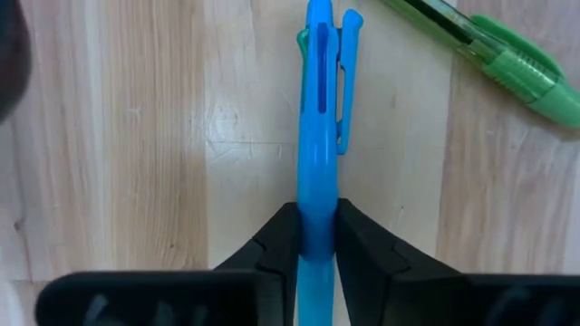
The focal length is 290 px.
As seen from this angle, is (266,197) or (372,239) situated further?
(266,197)

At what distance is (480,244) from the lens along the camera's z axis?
0.288ft

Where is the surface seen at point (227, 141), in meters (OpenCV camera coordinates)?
(-0.021, -0.008, 0.093)

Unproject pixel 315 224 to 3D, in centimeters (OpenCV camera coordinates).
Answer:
(0.7, 1.7, 8.8)

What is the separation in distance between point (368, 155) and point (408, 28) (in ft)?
0.124

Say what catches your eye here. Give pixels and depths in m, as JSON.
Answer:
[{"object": "blue pen", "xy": [319, 108], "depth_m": 0.082}]

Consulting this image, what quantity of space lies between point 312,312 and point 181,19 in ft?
0.326

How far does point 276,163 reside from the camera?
9.4cm

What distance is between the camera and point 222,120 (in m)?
0.092

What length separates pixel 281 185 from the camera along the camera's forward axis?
0.095m

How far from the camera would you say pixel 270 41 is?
0.086 m

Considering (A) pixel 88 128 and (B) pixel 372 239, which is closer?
(B) pixel 372 239

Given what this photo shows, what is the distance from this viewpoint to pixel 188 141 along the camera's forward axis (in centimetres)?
9.4

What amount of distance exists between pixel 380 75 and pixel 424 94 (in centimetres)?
1.4

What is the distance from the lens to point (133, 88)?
0.092 meters

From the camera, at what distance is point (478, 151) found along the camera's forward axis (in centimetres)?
8.8

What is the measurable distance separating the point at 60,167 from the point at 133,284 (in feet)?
0.297
